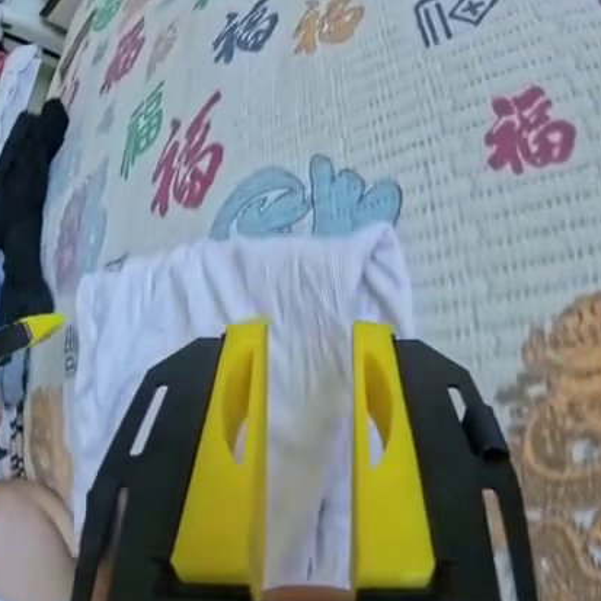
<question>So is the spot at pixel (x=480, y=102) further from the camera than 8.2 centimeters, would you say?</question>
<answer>yes</answer>
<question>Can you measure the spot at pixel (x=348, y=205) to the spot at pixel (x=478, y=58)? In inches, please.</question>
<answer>~4.5 inches</answer>
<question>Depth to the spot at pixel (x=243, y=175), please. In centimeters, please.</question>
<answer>~29.5 centimeters</answer>
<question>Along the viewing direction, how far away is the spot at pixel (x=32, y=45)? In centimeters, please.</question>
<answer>~117.7 centimeters</answer>
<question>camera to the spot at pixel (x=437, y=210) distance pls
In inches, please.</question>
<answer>~7.9 inches</answer>
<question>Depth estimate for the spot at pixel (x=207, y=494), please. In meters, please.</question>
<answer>~0.068 meters</answer>
